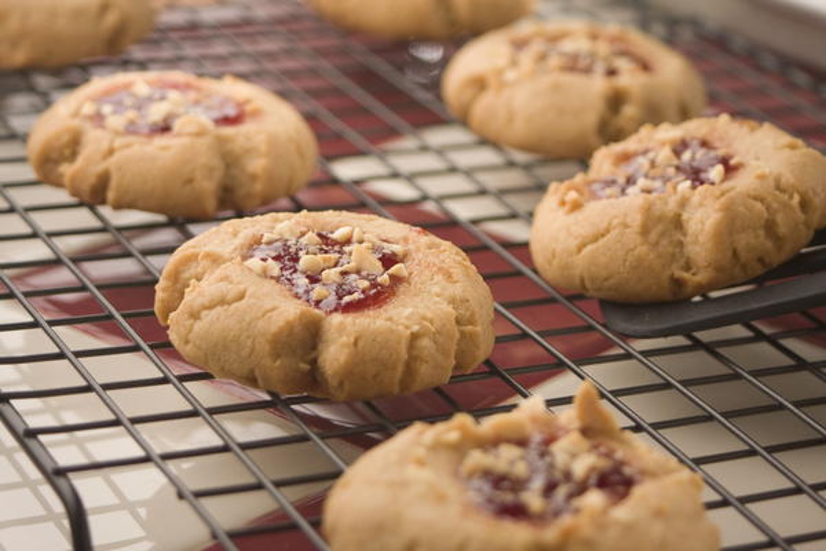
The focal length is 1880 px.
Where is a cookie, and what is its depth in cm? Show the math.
Pixel: (326, 305)
Edges: (156, 294), (492, 316)
Span in the image = sqrt((492 - 156)^2 + (316 - 294)^2) = 337 px
Actual span: about 5.5 cm
Depth = focal length * actual span / span in the image = 1880 * 5.5 / 337 = 30.7 cm
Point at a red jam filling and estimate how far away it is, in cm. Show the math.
Pixel: (544, 480)
Edges: (467, 484), (638, 475)
Span in the image = sqrt((638 - 467)^2 + (484 - 475)^2) = 171 px
Actual span: about 2.4 cm
Depth = focal length * actual span / span in the image = 1880 * 2.4 / 171 = 26.4 cm
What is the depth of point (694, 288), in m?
0.329
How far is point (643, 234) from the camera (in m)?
0.332
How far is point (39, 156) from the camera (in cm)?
36.7
